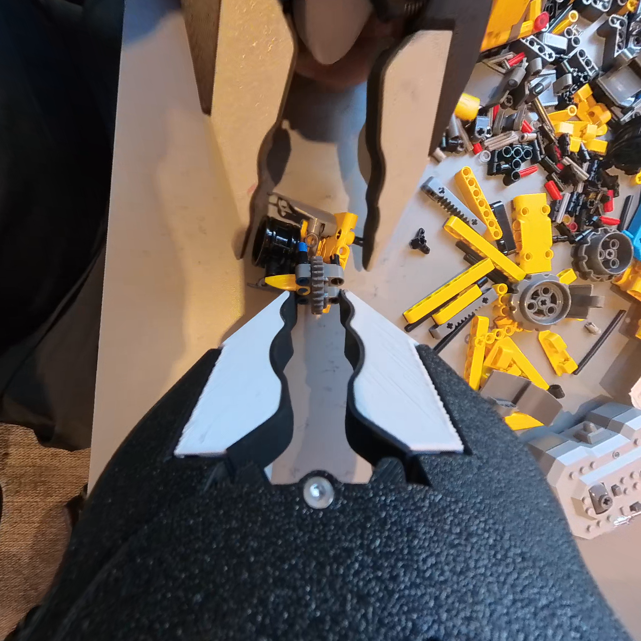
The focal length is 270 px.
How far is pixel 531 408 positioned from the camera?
195mm

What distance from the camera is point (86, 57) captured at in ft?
0.782

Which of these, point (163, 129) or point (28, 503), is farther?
point (28, 503)

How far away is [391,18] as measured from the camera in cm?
9.6

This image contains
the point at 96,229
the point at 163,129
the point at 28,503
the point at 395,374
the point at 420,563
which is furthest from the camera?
the point at 28,503

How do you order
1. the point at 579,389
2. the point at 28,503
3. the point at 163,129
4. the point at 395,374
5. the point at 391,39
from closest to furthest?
the point at 395,374
the point at 391,39
the point at 163,129
the point at 579,389
the point at 28,503

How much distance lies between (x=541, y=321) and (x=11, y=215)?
1.213ft

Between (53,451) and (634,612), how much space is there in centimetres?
117.8

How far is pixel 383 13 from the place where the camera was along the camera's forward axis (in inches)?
3.81

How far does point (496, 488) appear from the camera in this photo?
56mm

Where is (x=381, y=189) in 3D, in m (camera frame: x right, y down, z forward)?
(0.029, -0.063, 0.128)

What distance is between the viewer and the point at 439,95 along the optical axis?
0.359 feet

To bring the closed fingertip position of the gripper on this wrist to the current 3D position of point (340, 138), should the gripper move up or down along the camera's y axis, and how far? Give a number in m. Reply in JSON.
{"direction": "up", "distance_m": 0.109}

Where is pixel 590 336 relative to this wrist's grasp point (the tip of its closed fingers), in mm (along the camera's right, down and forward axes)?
(214, 27, 60)

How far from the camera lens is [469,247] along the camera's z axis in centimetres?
19.3

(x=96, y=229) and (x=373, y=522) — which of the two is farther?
(x=96, y=229)

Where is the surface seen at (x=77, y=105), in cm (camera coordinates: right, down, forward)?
(-19.6, -17.4, 21.8)

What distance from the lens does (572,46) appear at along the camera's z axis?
0.191 metres

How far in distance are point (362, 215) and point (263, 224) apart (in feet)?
0.243

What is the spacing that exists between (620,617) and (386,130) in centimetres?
41.5

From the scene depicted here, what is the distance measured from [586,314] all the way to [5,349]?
45.5cm

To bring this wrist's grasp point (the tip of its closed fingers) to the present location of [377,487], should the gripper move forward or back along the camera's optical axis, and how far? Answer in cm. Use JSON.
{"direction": "back", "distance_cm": 10.0}

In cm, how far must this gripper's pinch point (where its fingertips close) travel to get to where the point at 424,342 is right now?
9.2

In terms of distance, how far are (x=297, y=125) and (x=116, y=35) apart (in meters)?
0.229

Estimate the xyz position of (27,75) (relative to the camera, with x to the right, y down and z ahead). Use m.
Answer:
(-0.193, -0.161, 0.177)

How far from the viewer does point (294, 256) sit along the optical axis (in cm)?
14.7
